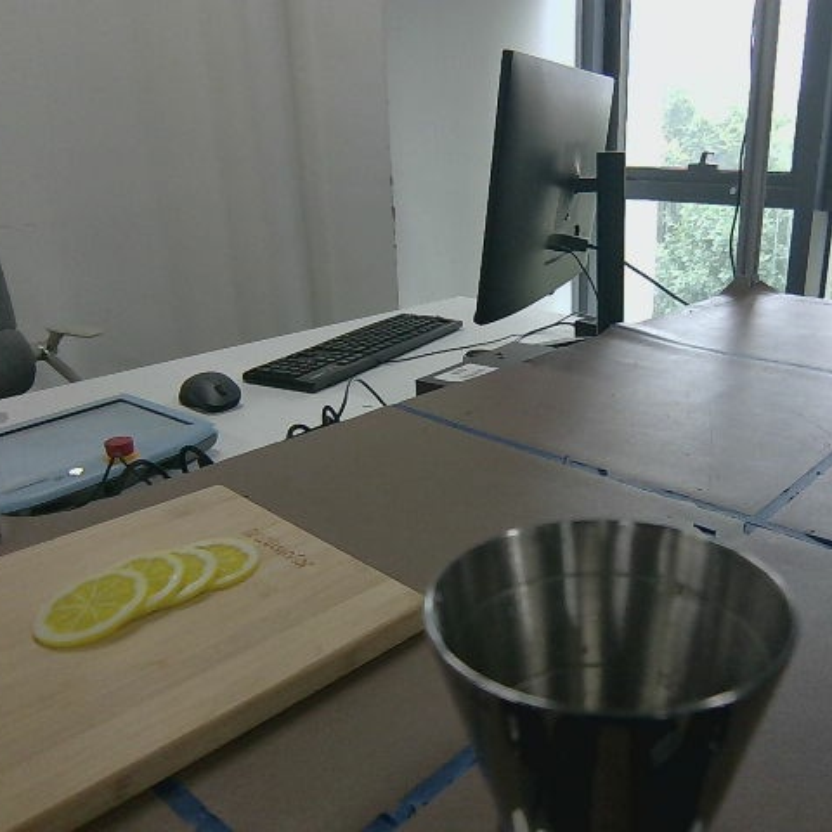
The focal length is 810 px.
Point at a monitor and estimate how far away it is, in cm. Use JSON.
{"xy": [553, 104], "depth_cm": 104.5}
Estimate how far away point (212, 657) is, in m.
0.41
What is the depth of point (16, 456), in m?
0.89
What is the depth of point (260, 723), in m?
0.39
